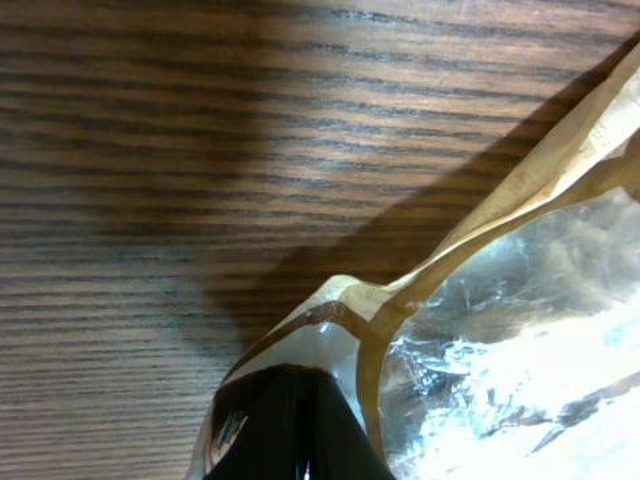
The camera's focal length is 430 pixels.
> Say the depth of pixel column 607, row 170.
8.5 cm
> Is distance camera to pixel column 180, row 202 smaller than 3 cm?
Nope
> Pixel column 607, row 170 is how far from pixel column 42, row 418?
14.1 cm
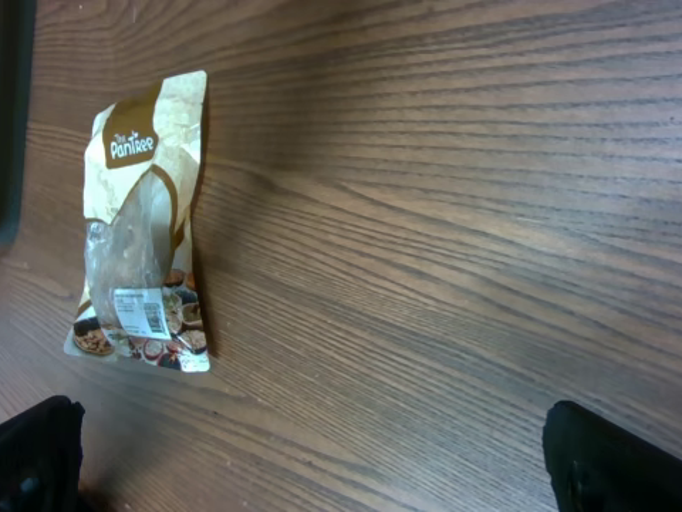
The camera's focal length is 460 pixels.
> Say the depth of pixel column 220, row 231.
34.1 cm
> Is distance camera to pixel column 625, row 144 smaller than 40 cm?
Yep
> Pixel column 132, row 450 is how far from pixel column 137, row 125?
28.9 cm
